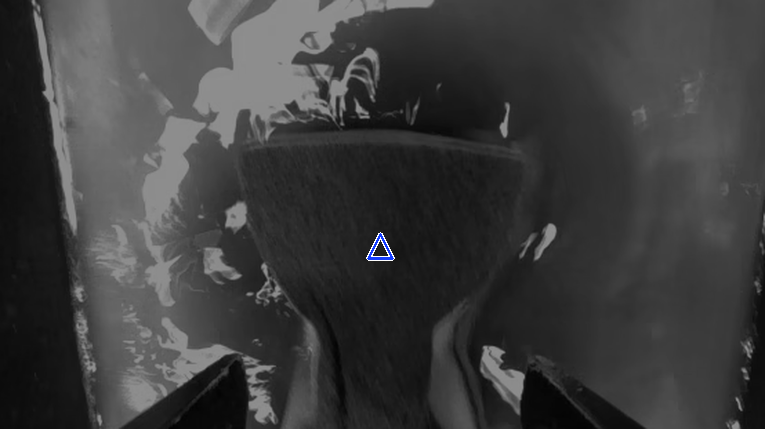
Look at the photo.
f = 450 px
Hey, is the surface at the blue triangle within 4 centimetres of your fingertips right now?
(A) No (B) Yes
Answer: B
